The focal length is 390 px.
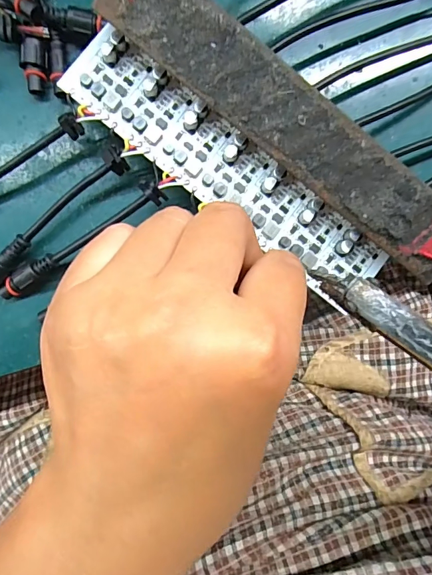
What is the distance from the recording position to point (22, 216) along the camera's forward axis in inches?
7.96

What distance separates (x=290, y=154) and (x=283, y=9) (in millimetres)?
97

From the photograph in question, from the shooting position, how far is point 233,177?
189mm

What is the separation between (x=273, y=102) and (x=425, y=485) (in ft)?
0.752

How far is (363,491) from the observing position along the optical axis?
228 millimetres

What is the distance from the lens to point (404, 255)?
0.586ft

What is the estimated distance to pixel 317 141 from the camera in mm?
167

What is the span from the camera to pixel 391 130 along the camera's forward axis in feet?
0.708

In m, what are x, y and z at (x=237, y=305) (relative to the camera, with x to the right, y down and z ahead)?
(0.006, 0.005, 0.105)

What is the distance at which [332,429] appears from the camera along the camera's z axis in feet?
0.815

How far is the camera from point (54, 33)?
0.192m

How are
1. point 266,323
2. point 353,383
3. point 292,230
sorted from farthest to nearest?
point 353,383 > point 292,230 > point 266,323

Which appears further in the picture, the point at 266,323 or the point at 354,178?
the point at 354,178

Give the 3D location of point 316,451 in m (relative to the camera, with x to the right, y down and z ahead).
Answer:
(0.058, 0.096, 0.228)

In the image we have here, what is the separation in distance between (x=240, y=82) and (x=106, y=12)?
2.49 inches

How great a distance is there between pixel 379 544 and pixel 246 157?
0.213 meters

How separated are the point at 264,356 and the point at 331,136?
0.112 m

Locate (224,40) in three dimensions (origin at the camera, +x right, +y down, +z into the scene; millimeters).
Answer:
(3, -101, 160)

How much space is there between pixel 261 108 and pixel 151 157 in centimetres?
5.6

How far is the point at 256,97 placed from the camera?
0.165 metres

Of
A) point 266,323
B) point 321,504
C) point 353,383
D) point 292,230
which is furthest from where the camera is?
point 353,383

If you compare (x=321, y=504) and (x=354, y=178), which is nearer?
(x=354, y=178)
